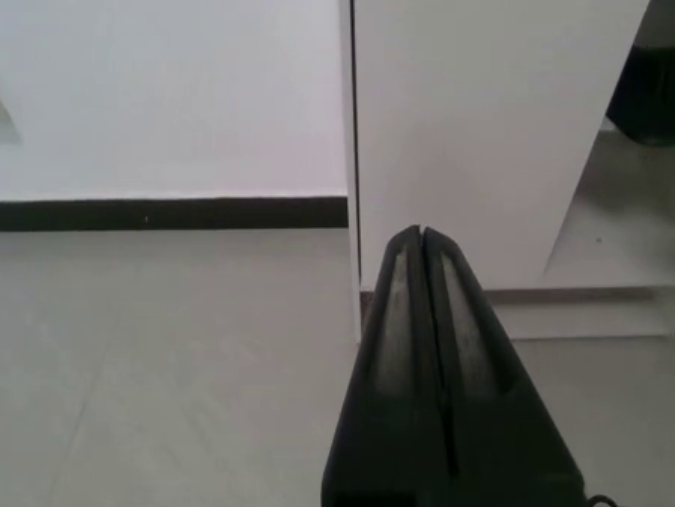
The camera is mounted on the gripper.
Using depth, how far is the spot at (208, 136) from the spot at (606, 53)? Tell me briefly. Around 657 mm.
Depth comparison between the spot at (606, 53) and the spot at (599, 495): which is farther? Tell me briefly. Probably the spot at (599, 495).
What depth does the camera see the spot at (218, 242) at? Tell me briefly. Estimated at 1029 mm.
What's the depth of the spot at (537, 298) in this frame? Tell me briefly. Around 862 mm.
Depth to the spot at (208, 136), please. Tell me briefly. Looks like 903 mm.
